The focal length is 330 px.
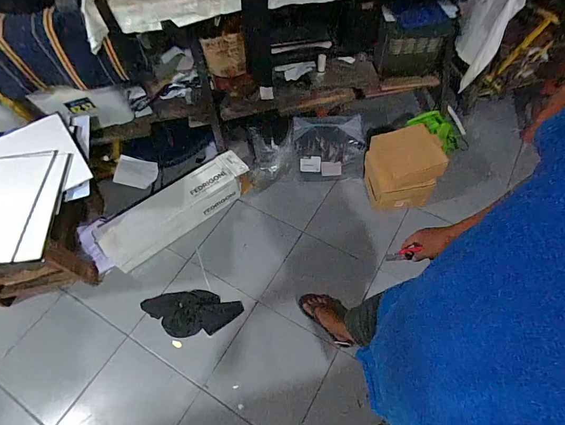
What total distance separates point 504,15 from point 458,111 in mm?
475

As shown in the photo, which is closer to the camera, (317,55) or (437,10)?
(437,10)

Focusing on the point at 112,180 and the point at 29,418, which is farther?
the point at 112,180

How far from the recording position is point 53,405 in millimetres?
1350

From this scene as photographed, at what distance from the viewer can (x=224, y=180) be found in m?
1.637

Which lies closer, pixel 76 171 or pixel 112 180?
pixel 76 171

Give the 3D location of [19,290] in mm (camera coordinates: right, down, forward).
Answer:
(-1143, 344, 1505)

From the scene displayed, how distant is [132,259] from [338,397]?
1.090 metres

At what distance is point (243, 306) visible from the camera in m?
1.478

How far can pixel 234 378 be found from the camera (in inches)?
51.58

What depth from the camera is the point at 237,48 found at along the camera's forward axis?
1.491 m

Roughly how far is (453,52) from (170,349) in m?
1.913

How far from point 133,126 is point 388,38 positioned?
4.476 ft

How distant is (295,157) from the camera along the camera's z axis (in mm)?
1724

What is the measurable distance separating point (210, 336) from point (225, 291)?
0.667ft

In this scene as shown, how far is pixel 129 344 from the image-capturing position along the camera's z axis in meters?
1.429

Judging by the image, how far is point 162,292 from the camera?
1.523 metres

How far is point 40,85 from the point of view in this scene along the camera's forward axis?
1.399 m

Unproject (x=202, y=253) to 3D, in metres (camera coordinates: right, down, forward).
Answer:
(-0.379, 0.198, 1.612)

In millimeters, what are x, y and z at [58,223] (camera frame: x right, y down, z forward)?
(-1069, 54, 1651)

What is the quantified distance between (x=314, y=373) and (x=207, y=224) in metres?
0.843

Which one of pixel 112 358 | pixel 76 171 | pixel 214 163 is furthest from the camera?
pixel 214 163

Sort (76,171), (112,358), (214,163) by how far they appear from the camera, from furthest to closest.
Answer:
(214,163)
(112,358)
(76,171)
